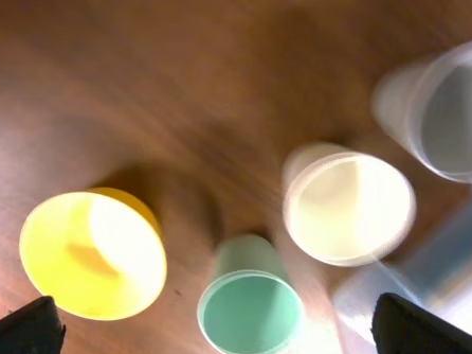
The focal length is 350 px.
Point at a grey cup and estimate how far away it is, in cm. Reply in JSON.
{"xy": [469, 111], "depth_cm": 25.3}
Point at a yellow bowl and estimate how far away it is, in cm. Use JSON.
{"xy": [93, 254], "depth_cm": 33.5}
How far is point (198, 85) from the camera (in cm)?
28.0
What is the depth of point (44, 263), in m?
0.31
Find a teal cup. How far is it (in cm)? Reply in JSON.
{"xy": [250, 312], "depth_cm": 30.3}
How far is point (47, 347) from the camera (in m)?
0.09
